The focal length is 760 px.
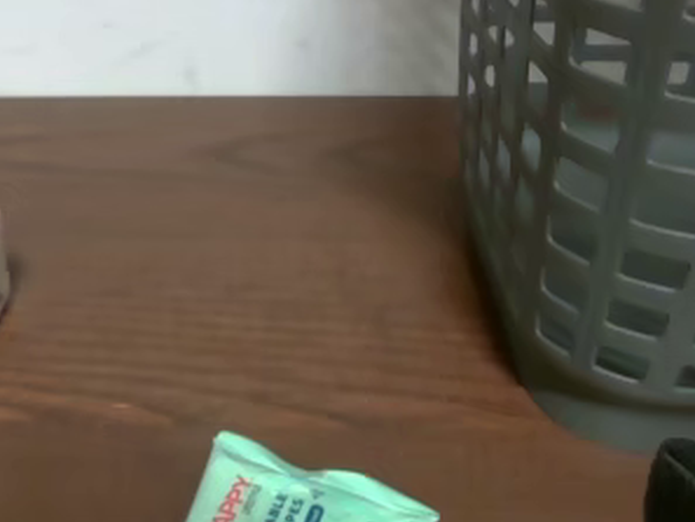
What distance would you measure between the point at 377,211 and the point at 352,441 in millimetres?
185

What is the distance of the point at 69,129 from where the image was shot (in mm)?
546

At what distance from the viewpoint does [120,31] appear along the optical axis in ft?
1.87

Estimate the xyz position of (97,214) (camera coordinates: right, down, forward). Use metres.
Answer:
(-0.155, -0.029, 0.453)

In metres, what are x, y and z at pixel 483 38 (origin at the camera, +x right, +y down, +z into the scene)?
(0.060, -0.101, 0.352)

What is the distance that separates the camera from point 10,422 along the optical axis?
312 mm

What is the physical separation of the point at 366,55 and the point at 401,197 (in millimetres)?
165

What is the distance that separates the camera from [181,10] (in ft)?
1.86

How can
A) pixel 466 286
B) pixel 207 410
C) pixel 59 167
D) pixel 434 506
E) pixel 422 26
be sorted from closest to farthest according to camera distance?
pixel 434 506 < pixel 207 410 < pixel 466 286 < pixel 59 167 < pixel 422 26

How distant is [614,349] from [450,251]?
15.4 cm

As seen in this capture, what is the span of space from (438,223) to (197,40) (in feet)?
0.83

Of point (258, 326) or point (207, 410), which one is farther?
point (258, 326)

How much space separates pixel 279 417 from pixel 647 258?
0.16m

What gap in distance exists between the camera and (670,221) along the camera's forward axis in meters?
0.27

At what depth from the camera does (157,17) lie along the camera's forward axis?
1.863 ft

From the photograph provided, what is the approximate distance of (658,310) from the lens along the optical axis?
275 millimetres

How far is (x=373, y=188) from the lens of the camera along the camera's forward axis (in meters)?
0.50

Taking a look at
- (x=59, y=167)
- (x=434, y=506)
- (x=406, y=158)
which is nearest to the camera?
(x=434, y=506)

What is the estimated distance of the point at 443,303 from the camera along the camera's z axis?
40.4 centimetres

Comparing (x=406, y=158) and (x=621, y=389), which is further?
(x=406, y=158)

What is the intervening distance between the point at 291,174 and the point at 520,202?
0.726 ft

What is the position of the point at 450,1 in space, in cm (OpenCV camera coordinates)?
(7.5, -19.5, 58.0)

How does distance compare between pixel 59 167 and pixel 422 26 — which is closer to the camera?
pixel 59 167
